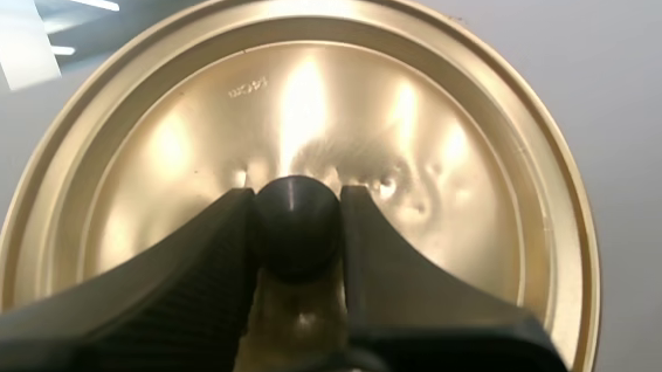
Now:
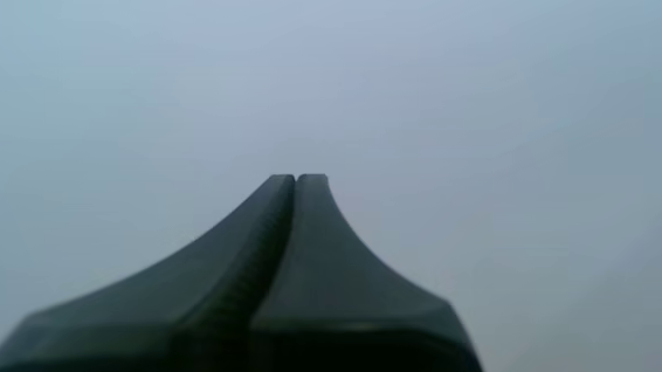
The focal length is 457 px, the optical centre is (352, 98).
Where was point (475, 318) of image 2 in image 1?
out of view
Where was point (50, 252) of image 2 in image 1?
out of view
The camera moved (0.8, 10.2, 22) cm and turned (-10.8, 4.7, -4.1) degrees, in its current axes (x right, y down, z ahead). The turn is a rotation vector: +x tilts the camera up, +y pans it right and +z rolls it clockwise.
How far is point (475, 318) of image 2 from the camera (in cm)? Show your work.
In image 1: out of view, so can't triangulate
Depth by eye ≈ 38.7 cm
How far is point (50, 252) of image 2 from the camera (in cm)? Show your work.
In image 1: out of view, so can't triangulate
Depth by eye ≈ 31.7 cm
